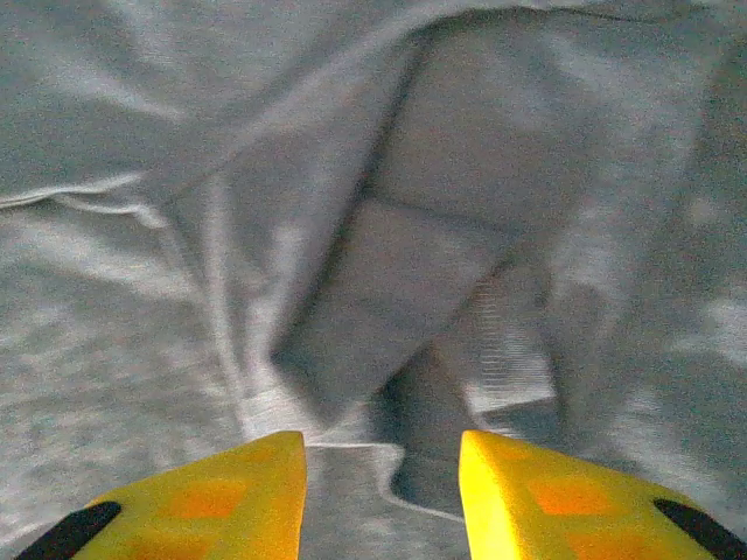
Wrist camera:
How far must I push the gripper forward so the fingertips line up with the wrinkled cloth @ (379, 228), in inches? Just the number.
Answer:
4.2
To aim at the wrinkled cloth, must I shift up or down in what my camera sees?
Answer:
up
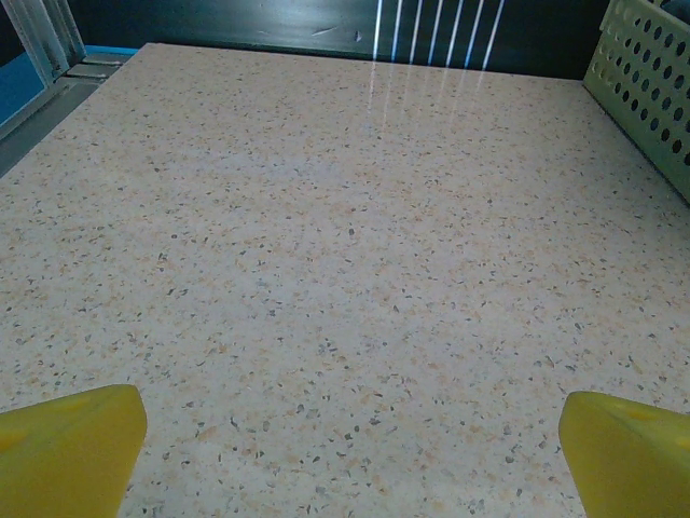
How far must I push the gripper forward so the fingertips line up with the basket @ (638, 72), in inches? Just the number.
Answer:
11.4
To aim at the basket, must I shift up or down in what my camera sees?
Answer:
up
